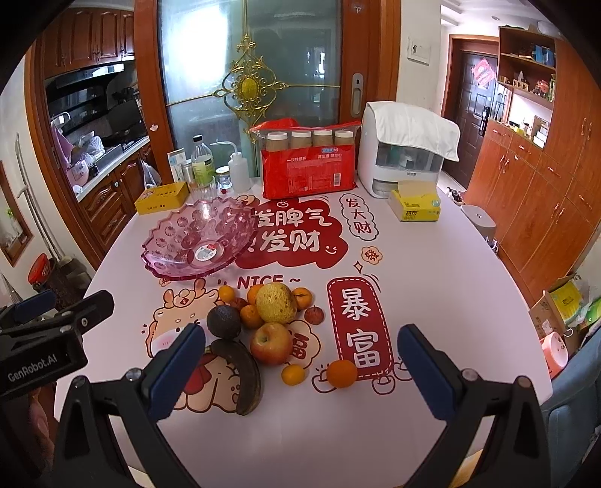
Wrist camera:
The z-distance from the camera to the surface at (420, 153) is 22.3in.
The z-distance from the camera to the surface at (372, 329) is 14.9in.
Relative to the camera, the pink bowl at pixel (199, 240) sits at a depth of 21.3in.
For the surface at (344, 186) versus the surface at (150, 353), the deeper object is the surface at (344, 186).
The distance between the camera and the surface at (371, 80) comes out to 21.8in.
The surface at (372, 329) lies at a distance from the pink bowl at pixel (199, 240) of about 17.7in.
